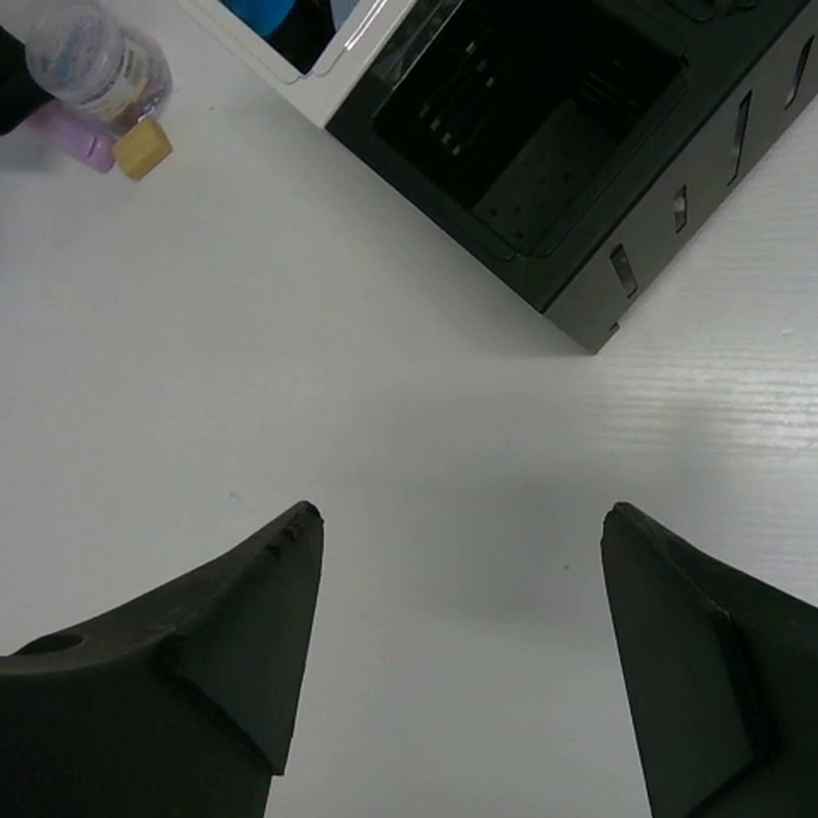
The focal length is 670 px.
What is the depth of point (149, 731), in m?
0.068
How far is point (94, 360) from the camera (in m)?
0.431
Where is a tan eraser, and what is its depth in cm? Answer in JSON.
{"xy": [145, 145], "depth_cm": 41.0}
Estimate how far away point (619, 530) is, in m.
0.132
